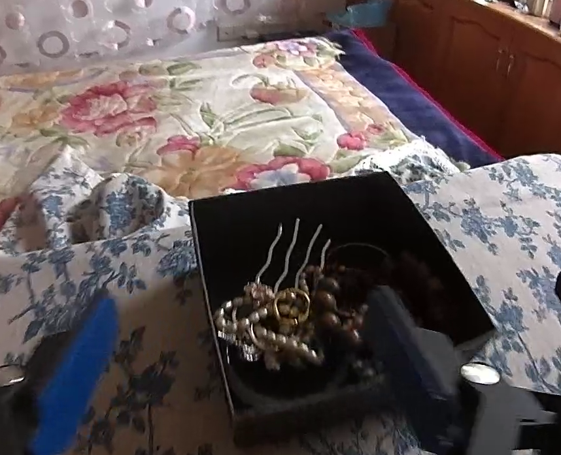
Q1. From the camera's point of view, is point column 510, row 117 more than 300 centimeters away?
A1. Nope

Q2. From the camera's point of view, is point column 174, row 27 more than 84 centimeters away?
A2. Yep

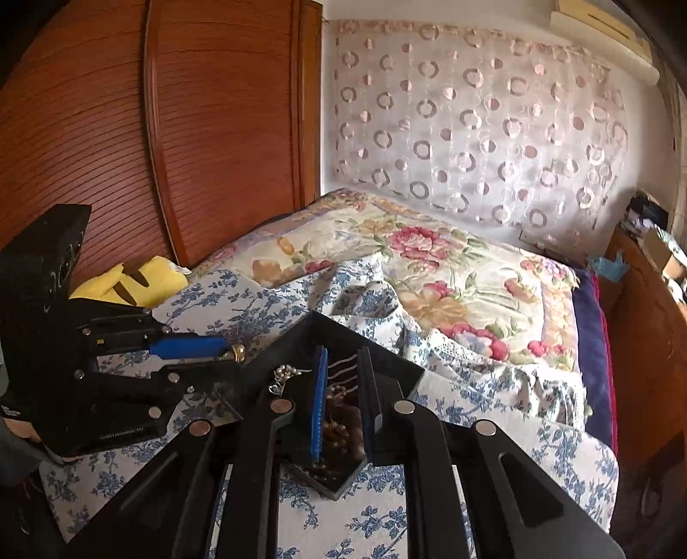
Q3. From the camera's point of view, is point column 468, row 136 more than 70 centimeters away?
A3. Yep

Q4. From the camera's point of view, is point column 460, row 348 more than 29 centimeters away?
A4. Yep

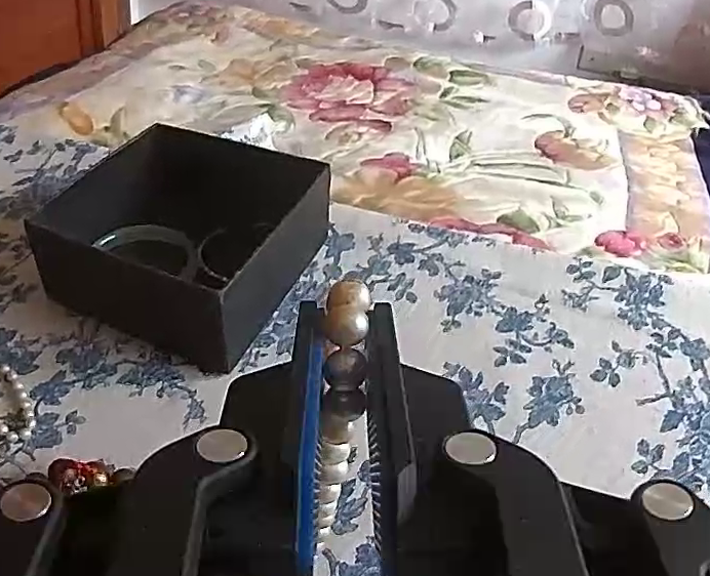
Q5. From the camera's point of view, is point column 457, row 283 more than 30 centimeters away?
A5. Yep

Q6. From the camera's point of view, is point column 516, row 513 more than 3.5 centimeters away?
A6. Yep

